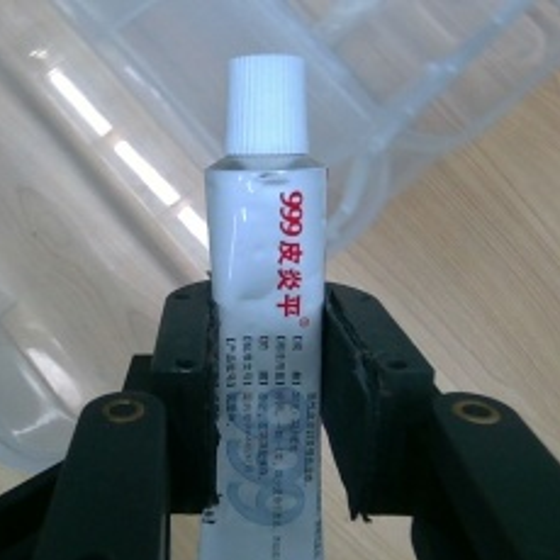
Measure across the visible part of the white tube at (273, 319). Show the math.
Real span ~ 1.8 cm
Opposite edges: (219, 319), (321, 320)
Apparent span = sqrt((321 - 219)**2 + (320 - 319)**2) = 102 px
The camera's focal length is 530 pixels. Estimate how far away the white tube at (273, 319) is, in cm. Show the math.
Depth = focal length * real span / apparent span = 530 * 1.8 / 102 = 9.4 cm
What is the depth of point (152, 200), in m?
0.305
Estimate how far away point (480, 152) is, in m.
0.310
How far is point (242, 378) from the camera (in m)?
0.095
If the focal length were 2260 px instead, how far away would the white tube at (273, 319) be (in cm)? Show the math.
Depth = focal length * real span / apparent span = 2260 * 1.8 / 102 = 39.9 cm
